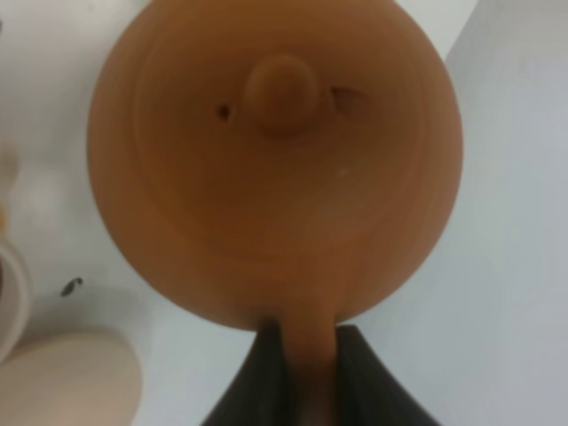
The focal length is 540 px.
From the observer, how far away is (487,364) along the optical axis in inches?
14.53

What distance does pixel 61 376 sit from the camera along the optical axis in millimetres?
215

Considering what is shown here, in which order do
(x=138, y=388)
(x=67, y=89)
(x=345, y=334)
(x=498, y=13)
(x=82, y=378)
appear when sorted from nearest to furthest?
(x=345, y=334), (x=67, y=89), (x=82, y=378), (x=138, y=388), (x=498, y=13)

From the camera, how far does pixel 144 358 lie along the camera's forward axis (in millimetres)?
275

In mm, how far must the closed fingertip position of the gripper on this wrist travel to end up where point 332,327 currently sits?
15

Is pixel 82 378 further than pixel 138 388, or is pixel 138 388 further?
pixel 138 388

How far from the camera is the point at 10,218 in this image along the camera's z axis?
181mm

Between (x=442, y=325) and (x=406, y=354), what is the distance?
0.112ft

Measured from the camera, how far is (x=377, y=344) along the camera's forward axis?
0.398 metres

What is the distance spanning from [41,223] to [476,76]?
0.292 metres

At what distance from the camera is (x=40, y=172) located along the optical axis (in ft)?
0.599

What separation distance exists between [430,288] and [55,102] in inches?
11.24

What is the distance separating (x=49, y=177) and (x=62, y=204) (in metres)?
0.013

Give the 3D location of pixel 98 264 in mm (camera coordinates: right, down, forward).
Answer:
(-76, 21, 221)

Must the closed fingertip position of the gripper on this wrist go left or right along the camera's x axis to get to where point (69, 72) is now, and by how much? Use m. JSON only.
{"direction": "left", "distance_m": 0.072}

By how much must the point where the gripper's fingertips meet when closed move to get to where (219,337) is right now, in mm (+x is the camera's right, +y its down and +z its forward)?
(-42, 44, 202)

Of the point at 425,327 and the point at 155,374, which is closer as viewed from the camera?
the point at 155,374

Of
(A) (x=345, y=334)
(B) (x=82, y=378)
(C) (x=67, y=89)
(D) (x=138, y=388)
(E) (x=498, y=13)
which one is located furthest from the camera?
(E) (x=498, y=13)

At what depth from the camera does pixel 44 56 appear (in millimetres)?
167

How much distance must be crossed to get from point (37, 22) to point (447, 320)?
313mm

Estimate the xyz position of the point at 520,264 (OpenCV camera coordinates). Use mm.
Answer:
(154, 34, 359)

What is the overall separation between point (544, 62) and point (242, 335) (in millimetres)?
259

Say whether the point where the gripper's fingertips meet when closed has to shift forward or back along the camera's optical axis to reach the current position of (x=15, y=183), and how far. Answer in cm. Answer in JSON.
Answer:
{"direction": "forward", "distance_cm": 5.7}

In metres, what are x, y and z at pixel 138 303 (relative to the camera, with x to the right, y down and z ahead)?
(-0.068, 0.042, 0.252)

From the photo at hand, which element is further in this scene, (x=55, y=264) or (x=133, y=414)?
(x=133, y=414)

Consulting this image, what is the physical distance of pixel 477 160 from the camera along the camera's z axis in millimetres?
367

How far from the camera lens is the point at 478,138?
366 millimetres
